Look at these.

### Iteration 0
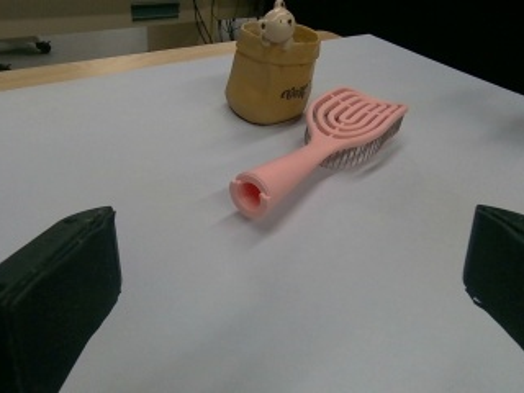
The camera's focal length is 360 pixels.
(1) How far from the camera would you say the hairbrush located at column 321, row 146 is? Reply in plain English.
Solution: Estimated at 28.0 cm.

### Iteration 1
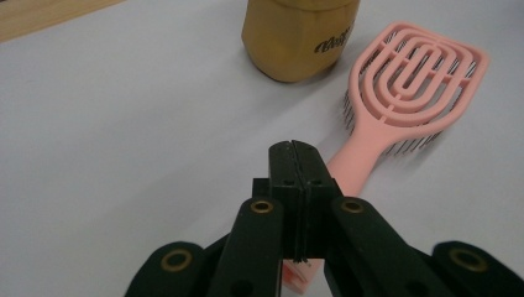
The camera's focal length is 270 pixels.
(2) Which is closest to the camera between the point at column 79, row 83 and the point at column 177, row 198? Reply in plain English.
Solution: The point at column 177, row 198, it seems.

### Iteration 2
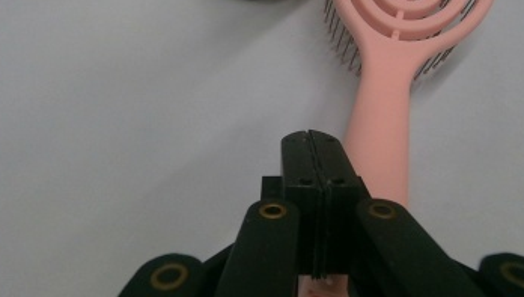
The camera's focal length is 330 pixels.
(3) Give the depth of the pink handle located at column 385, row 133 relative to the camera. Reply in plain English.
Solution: The pink handle located at column 385, row 133 sits about 10.5 cm away.

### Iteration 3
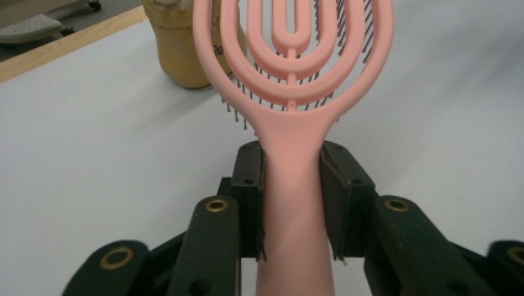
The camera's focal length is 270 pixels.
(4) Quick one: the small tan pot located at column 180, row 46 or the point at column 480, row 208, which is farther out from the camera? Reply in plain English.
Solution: The small tan pot located at column 180, row 46 sits farther back.
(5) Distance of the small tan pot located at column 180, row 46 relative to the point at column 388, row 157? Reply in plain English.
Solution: That's roughly 18.2 cm.
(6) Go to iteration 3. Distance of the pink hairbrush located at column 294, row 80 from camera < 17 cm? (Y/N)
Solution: Y

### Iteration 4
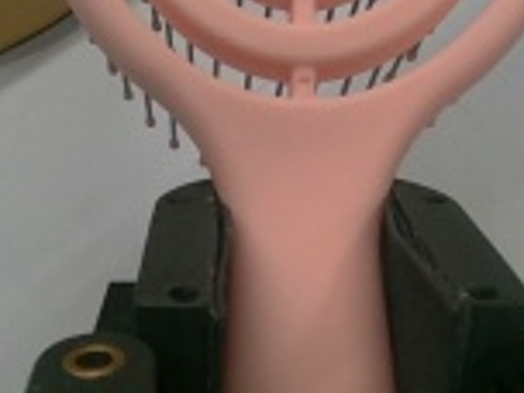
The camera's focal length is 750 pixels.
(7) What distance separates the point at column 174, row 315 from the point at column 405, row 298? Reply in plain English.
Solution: They're about 2.6 cm apart.
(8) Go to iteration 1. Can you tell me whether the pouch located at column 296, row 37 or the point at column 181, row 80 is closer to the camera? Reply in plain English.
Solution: The pouch located at column 296, row 37 sits closer.
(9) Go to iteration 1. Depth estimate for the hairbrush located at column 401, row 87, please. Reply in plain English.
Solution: Roughly 17.0 cm from the viewpoint.
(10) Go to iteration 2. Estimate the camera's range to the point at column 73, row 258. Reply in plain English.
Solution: It's roughly 12.0 cm from the lens.
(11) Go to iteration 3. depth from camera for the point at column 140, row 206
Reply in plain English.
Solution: Maybe 18.0 cm.
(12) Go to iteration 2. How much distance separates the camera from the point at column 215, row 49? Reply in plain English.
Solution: It's 16.1 cm away.
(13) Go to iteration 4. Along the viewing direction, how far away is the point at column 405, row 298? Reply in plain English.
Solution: It's 8.0 cm away.
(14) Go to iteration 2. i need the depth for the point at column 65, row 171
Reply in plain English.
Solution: Depth: 13.3 cm.
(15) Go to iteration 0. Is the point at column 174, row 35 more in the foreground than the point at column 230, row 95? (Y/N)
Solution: N
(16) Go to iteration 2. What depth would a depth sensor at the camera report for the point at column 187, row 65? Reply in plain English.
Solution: Somewhere near 15.6 cm.
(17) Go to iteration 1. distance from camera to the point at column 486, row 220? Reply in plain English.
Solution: Looks like 16.2 cm.
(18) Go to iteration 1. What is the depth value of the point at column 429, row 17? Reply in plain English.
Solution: The depth is 26.8 cm.
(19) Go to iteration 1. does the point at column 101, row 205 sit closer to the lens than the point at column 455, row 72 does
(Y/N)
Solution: Y
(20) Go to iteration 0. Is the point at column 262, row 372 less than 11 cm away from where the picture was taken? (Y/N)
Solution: N
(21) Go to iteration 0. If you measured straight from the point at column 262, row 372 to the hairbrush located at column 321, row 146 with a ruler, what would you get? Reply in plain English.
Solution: That's roughly 17.4 cm.
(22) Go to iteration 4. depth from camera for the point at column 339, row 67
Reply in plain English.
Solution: Estimated at 8.3 cm.
